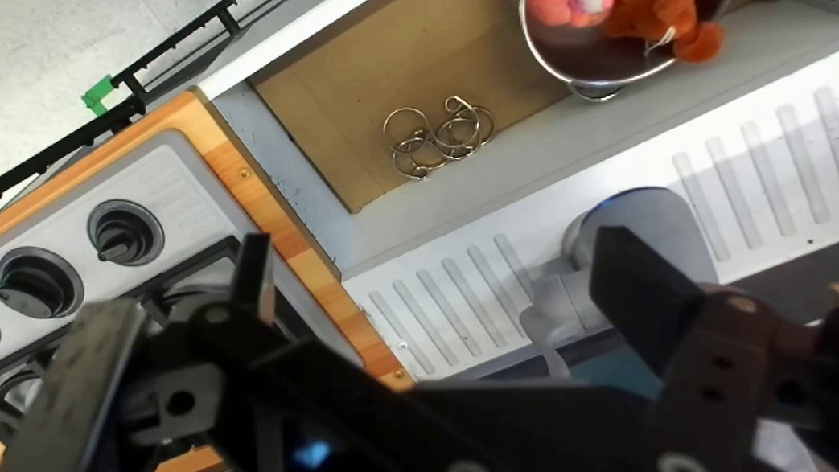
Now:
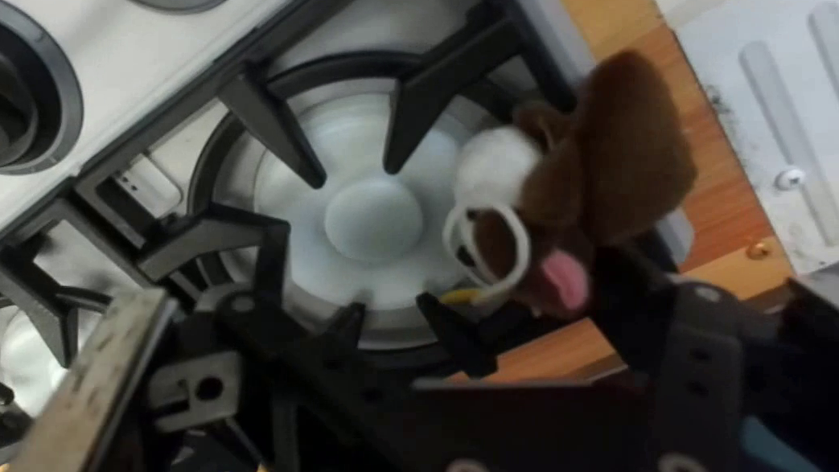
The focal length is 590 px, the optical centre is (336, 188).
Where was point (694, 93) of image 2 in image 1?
[353, 307]
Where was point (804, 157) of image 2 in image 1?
[406, 336]
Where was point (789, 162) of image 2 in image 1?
[400, 337]
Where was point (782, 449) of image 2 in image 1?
on the gripper
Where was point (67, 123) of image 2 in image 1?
[76, 300]
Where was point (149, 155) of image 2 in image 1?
hidden
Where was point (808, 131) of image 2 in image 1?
[404, 326]
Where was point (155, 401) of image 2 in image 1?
on the gripper
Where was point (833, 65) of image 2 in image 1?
[406, 302]
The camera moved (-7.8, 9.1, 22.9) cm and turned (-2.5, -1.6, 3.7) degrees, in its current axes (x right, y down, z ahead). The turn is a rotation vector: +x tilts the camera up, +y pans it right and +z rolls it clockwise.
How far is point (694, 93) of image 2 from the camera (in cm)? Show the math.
In image 1: (353, 307)
Lens distortion: small
Corrected for the turn = (353, 307) rotated by (2.5, 1.6, -3.7) degrees = (376, 279)
Shift in x = 376 − 694 = -318 px
Pixels from centre = 376 − 336 = 40 px
Depth = (focal length × move right − pixels from centre × move ahead) ÷ shift = (590 × (-7.8) − 40 × 22.9) ÷ (-318) = (-4602 − 916) ÷ (-318) = -5518 ÷ (-318) = 17.4 cm
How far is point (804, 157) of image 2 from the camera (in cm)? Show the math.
In image 1: (406, 336)
Lens distortion: small
Corrected for the turn = (406, 336) rotated by (2.5, 1.6, -3.7) degrees = (431, 304)
Shift in x = 431 − 804 = -373 px
Pixels from centre = 431 − 336 = 95 px
Depth = (focal length × move right − pixels from centre × move ahead) ÷ shift = (590 × (-7.8) − 95 × 22.9) ÷ (-373) = (-4602 − 2175.5) ÷ (-373) = -6777.5 ÷ (-373) = 18.2 cm
